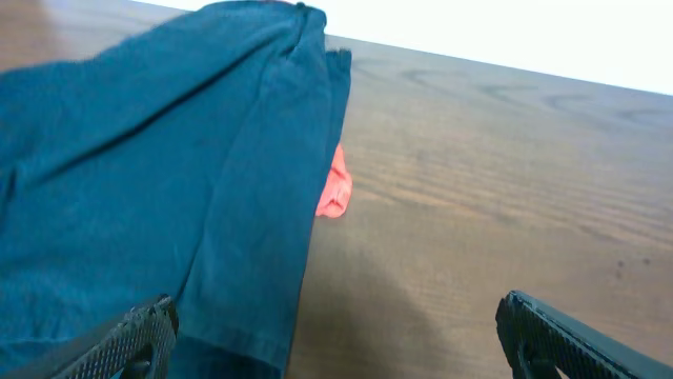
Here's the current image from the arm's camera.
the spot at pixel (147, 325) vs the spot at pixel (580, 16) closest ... The spot at pixel (147, 325).
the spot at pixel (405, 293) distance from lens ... 0.24 m.
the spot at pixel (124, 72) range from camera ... 0.29 m.
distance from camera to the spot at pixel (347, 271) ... 0.25 m.
